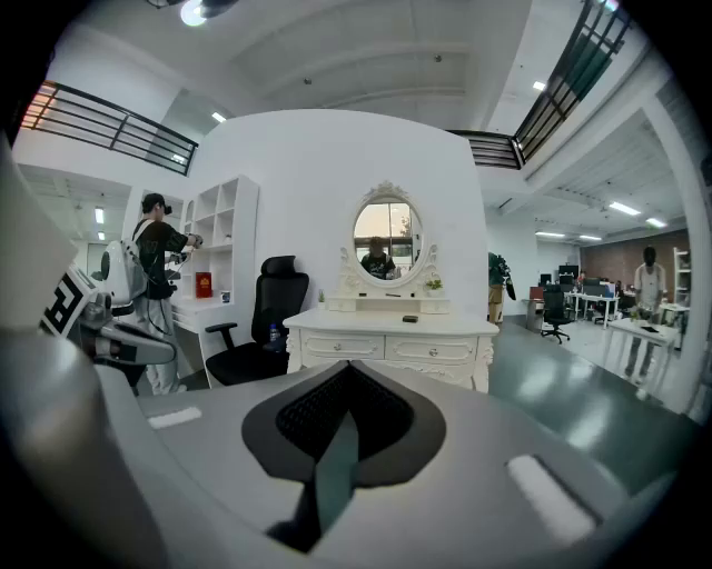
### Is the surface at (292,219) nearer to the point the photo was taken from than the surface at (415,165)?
no

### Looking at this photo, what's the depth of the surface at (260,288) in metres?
1.299 m

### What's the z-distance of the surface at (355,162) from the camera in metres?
1.138 m

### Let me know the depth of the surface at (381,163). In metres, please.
1.083 m

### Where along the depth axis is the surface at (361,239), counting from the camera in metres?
1.141 m

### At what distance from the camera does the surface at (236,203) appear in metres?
1.211 m

